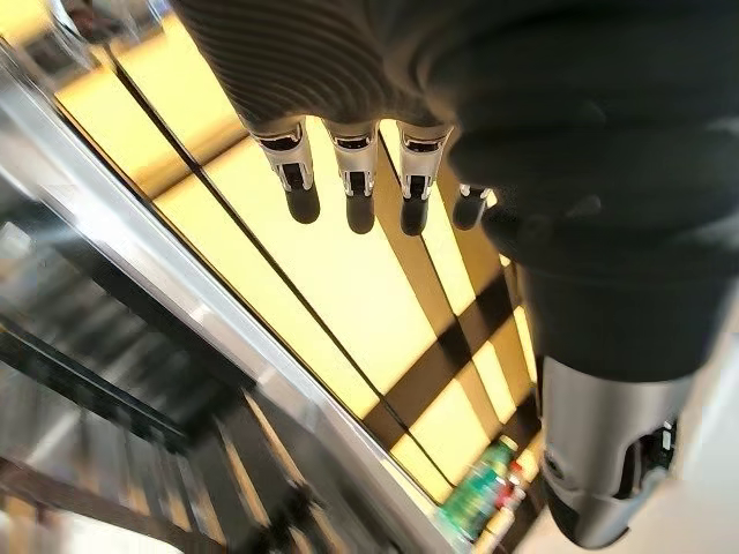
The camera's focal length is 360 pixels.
What's the length of the vector from point column 365, row 110 to point column 706, row 241 in inches? -> 2.5
From point column 243, row 111, how far is point column 393, row 89 in inches? -> 1.5
Determine the distance from point column 259, row 30 to point column 590, row 399. Report lengths in inches. -> 3.5
Find the depth of point column 259, row 30. Report lengths in inches. -> 2.5
